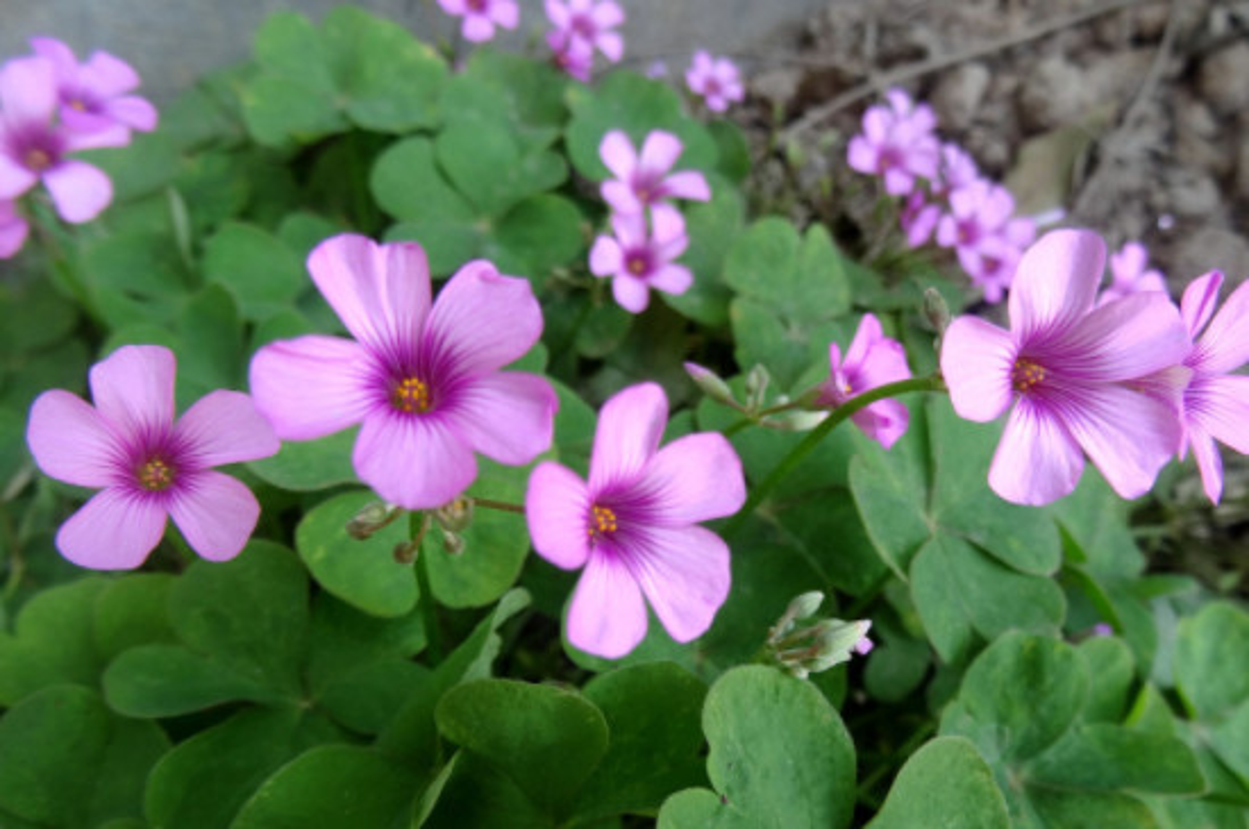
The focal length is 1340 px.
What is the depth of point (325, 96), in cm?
15.6
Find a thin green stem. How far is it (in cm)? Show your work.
Position in the image: (820, 437)
Opposite edges: (725, 528), (934, 375)
Span in pixels = √((934 - 725)² + (528 - 375)²) = 259 px
Actual span ≈ 2.0 cm
Distance = focal length · actual span / span in pixels = 1340 · 2.0 / 259 = 10.3 cm
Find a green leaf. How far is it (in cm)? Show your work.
Position in the image: (527, 734)
Opposite edges: (443, 696), (596, 764)
Span in pixels = √((596 - 443)² + (764 - 696)²) = 167 px
Actual span ≈ 1.2 cm
Distance = focal length · actual span / span in pixels = 1340 · 1.2 / 167 = 9.6 cm
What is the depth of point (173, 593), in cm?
10.9
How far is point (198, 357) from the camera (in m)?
0.131
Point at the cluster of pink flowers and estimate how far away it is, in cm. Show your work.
Position in the image: (941, 191)
Opposite edges: (868, 107), (1013, 275)
Span in pixels = √((1013 - 868)² + (275 - 107)²) = 222 px
Actual span ≈ 2.5 cm
Distance = focal length · actual span / span in pixels = 1340 · 2.5 / 222 = 15.1 cm
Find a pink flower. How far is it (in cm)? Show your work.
Position in the image: (412, 371)
Opposite edges: (262, 348), (552, 414)
Span in pixels = √((552 - 262)² + (414 - 348)²) = 297 px
Actual span ≈ 1.9 cm
Distance = focal length · actual span / span in pixels = 1340 · 1.9 / 297 = 8.6 cm
